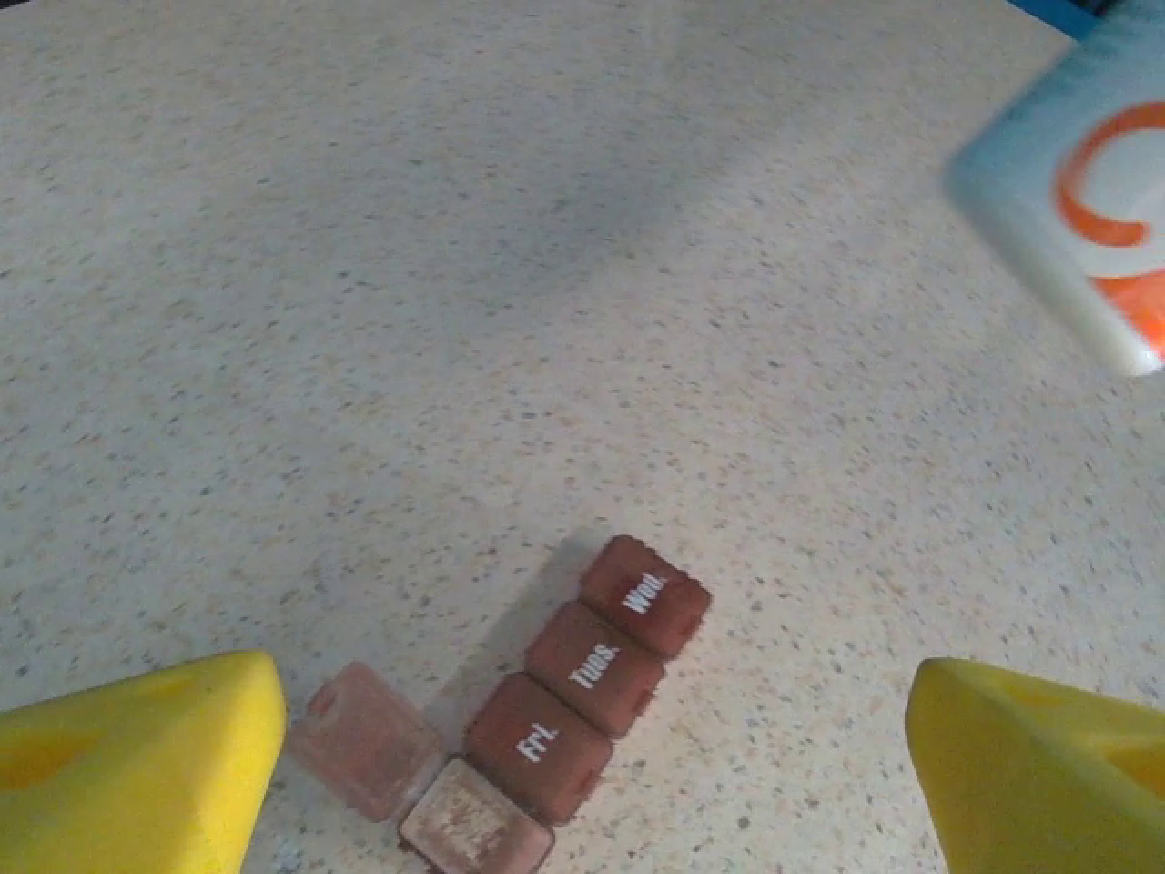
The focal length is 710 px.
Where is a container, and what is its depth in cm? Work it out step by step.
Location: (587, 696)
Edge pixels: (542, 632), (645, 705)
Size in the image = sqrt((645 - 542)^2 + (705 - 632)^2) = 126 px
Real size ≈ 3.8 cm
Depth = focal length * real size / size in the image = 710 * 3.8 / 126 = 21.4 cm
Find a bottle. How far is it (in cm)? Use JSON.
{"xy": [1089, 201], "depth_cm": 8.7}
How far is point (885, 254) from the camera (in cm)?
35.7
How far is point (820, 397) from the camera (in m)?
0.308
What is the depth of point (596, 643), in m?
0.222
